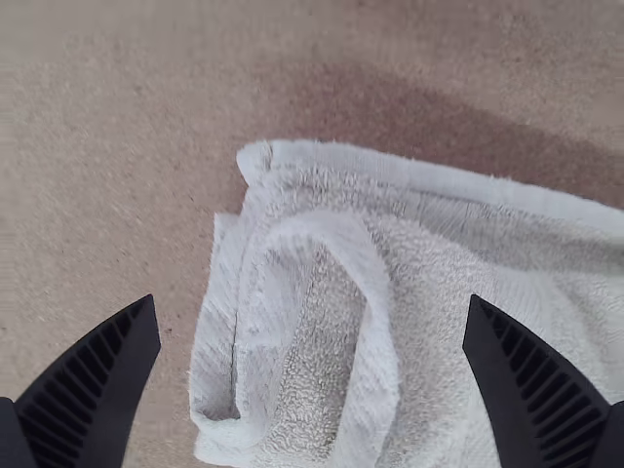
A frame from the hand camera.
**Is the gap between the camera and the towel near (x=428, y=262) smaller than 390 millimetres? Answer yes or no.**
yes

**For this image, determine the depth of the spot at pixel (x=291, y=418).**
roughly 174 millimetres

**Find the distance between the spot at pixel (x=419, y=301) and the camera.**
roughly 179 millimetres

